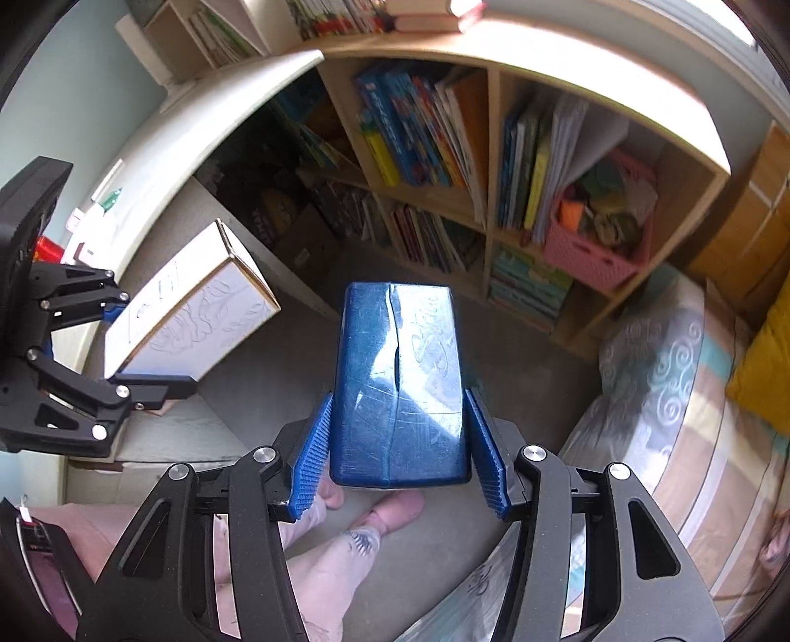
Prompt: With the gripper opened to 65 mm, will the dark blue box fit between the fingers?
Response: Yep.

Prompt: Which is farther away in this picture, the wooden bookshelf or the carton?
Response: The wooden bookshelf, I'd say.

Prompt: Tell me the distance between the pink basket at (593, 257) and the wooden bookshelf at (489, 163). Give it in mm.
Response: Roughly 225 mm.

Prompt: Distance of the dark blue box from the lens? Give it in mm.
Response: Roughly 112 mm from the viewpoint.

Prompt: Please tell me the depth of the pink basket as seen from the camera. Give it in mm.
Response: Estimated at 414 mm.

